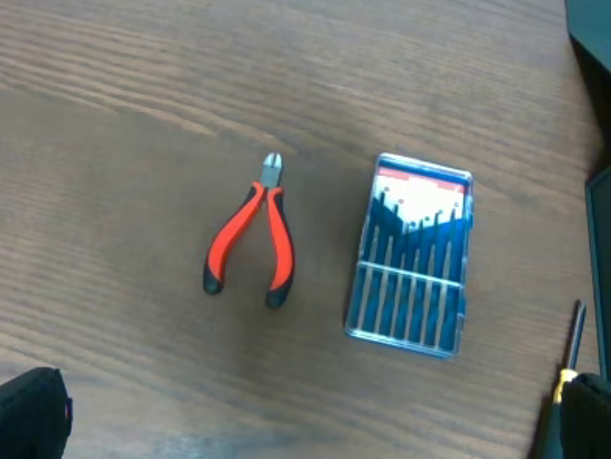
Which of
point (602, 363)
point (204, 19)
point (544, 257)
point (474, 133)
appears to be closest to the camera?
point (602, 363)

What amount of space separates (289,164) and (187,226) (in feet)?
0.279

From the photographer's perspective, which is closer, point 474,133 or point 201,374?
point 201,374

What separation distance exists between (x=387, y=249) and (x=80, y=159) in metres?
0.222

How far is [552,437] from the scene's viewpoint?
29.6 cm

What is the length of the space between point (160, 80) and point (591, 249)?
342mm

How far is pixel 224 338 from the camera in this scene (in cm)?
31.2

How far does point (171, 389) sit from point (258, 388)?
51mm

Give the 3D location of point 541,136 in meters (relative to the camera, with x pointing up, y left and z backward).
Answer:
(0.074, -0.186, -0.393)

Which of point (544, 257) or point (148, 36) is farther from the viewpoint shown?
point (148, 36)

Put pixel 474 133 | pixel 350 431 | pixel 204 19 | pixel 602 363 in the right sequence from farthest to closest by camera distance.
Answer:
pixel 204 19
pixel 474 133
pixel 602 363
pixel 350 431

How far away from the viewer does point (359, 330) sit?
1.024 ft

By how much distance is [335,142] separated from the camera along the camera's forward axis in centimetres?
37.6

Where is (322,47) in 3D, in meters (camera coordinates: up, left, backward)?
(0.150, -0.014, -0.413)

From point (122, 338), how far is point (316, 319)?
0.389 feet

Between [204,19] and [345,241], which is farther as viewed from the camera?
[204,19]

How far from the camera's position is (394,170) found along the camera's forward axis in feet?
1.180

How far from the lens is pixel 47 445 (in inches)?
3.56

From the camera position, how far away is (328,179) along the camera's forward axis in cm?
36.3

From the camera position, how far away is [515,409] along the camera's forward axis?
306 millimetres

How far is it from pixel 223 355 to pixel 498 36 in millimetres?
351

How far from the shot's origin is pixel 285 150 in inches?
14.56

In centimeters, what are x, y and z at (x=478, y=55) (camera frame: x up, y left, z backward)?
(14.8, -14.7, -42.3)
